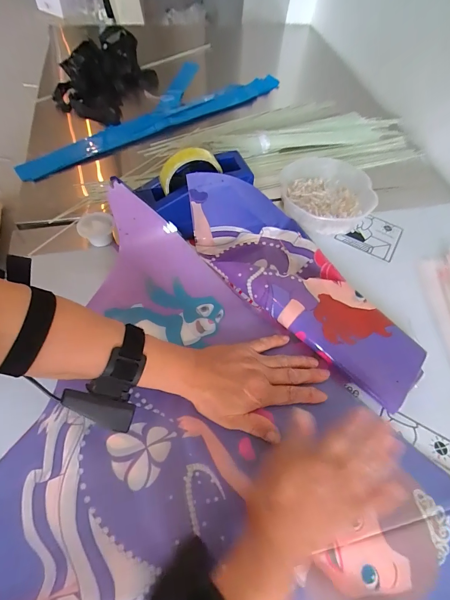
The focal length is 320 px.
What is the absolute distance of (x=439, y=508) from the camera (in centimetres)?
31.8

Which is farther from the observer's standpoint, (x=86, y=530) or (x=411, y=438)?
(x=411, y=438)

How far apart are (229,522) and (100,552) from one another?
11.9cm

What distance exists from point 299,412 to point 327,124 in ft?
1.973

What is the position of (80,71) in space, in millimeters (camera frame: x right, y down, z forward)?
(-325, -516, 715)

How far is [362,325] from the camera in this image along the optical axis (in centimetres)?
40.6

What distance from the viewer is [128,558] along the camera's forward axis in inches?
11.23

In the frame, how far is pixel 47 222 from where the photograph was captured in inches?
19.90

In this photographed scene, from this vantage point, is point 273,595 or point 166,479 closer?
point 273,595

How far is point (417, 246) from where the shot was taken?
20.34 inches

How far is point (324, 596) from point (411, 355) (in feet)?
0.859

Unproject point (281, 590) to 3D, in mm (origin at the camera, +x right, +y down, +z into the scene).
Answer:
(40, 207, 227)

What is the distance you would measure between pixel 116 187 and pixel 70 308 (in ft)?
0.600

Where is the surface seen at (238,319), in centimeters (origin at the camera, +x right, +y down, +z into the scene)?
(1.9, 2.7, 43.3)

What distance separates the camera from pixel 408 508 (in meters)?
0.316

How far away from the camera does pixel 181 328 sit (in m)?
0.416

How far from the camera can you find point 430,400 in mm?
385

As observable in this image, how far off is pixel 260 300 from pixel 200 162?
8.07 inches

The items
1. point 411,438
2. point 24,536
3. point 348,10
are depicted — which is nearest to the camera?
point 24,536

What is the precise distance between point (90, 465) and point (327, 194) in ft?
1.729

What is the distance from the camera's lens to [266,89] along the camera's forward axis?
75.8cm

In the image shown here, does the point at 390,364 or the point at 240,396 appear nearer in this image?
the point at 240,396

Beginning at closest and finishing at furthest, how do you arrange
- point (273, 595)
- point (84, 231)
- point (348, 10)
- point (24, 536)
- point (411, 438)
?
point (273, 595) → point (24, 536) → point (411, 438) → point (84, 231) → point (348, 10)
